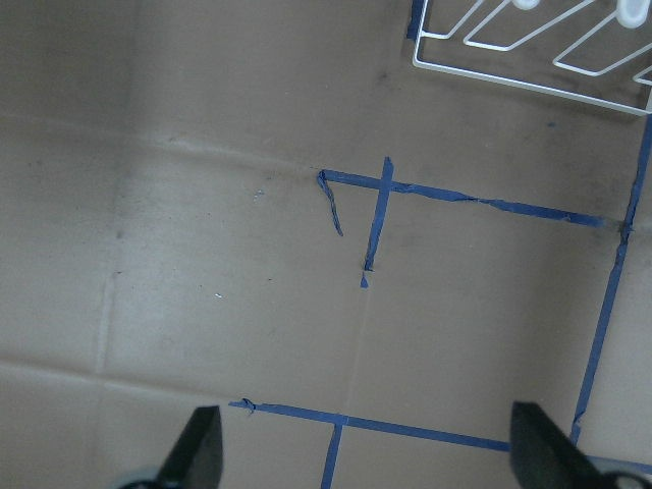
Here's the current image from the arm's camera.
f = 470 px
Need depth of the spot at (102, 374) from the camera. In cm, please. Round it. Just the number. 48
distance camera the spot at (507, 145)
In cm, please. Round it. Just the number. 45
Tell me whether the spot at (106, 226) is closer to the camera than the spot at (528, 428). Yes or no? No.
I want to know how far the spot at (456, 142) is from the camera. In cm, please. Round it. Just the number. 45
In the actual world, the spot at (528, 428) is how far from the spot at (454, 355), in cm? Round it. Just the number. 36
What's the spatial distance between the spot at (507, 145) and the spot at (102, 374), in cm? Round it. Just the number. 46
